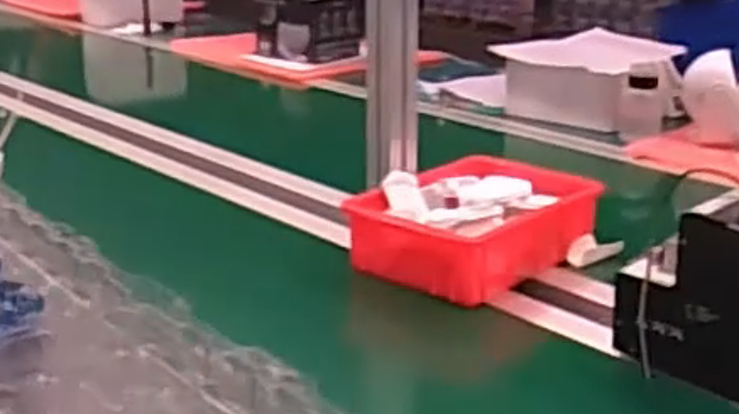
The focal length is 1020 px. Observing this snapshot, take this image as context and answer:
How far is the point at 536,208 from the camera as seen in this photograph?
1.055 metres

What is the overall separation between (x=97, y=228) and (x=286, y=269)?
26.5 cm

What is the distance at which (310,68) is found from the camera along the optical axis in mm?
2230

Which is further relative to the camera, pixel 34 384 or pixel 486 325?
pixel 486 325

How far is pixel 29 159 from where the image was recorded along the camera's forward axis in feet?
4.600

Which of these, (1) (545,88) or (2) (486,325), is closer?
(2) (486,325)

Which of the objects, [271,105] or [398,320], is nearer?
[398,320]

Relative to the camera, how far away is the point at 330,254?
4.051ft

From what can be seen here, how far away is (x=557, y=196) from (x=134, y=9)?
2.046 metres

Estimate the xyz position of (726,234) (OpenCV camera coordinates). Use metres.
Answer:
(0.273, 0.021, 0.771)

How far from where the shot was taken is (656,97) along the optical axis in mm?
1579

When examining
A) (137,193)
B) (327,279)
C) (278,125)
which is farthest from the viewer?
(278,125)

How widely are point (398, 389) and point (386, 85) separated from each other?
1.203 ft

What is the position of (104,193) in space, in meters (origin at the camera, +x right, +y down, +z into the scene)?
(-0.354, -0.018, 1.364)

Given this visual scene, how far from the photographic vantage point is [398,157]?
1.122m

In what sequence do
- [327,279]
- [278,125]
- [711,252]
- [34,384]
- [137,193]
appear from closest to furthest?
[34,384]
[711,252]
[327,279]
[137,193]
[278,125]

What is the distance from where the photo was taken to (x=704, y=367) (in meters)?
0.802

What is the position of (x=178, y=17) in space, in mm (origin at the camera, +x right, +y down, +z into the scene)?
(-534, -530, 2841)

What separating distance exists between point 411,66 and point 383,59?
0.032 m

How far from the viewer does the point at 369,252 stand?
1031 millimetres

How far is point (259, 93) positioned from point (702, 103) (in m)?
1.186

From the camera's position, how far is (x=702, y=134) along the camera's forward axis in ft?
4.945

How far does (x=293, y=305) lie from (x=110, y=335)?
2.312 feet
